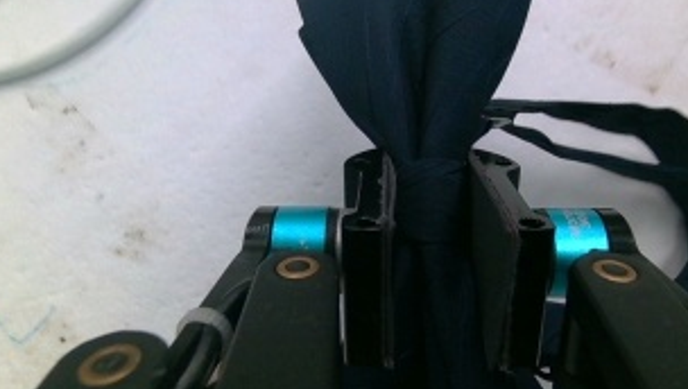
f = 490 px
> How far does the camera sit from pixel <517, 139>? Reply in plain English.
From the lens, pixel <517, 139> is about 15.5 centimeters away.
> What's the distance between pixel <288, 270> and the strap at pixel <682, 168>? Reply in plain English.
As the crow flies, pixel <288, 270> to the strap at pixel <682, 168> is 13.5 centimeters.
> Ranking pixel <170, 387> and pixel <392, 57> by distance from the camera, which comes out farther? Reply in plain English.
Seen from the camera, of pixel <170, 387> and pixel <392, 57> the further one is pixel <392, 57>.
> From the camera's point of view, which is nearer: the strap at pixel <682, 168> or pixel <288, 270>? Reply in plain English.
Between pixel <288, 270> and the strap at pixel <682, 168>, the nearer to the camera turns out to be pixel <288, 270>.
